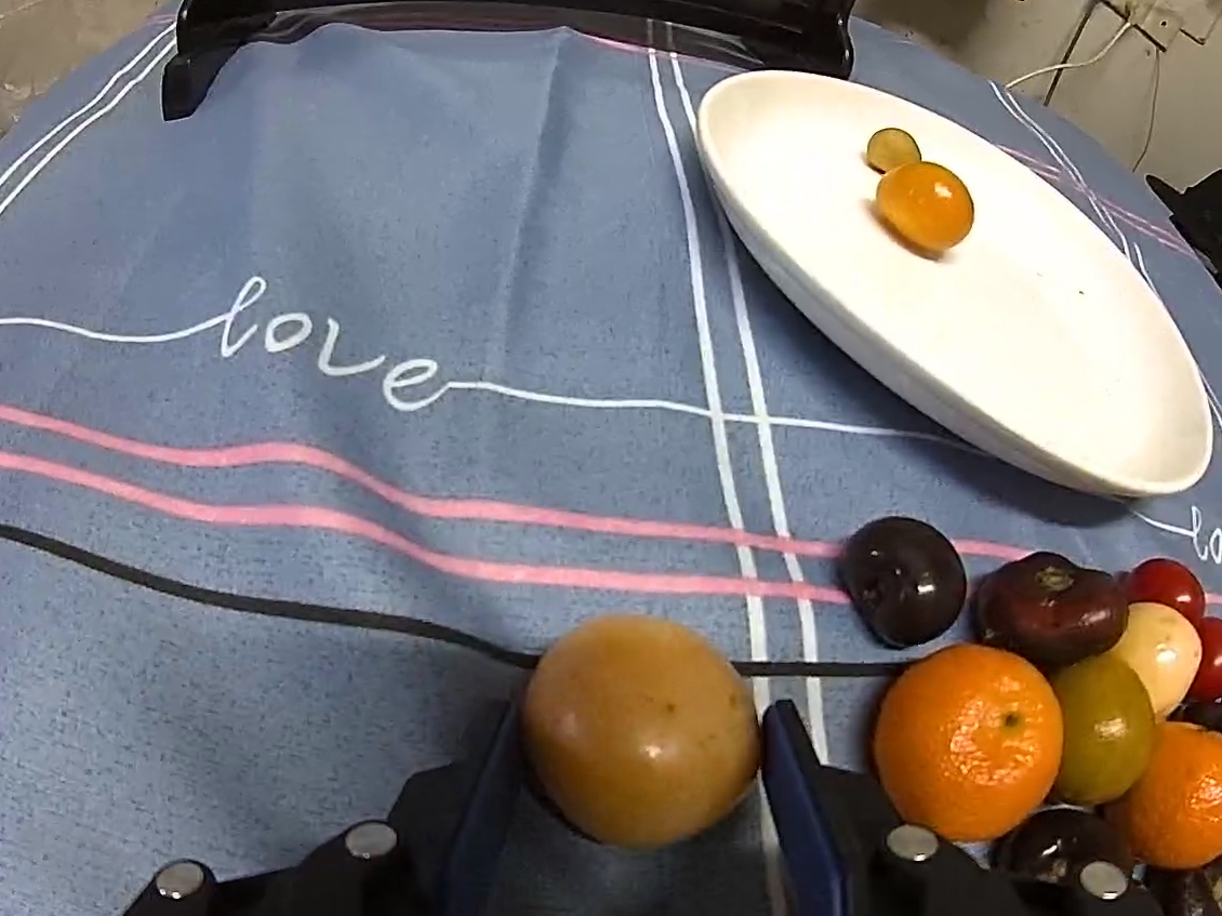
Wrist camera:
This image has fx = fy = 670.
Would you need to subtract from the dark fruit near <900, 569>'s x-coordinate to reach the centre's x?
yes
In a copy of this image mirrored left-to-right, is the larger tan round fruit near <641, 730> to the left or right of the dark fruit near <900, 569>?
right
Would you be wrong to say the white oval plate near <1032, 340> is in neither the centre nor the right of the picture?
yes
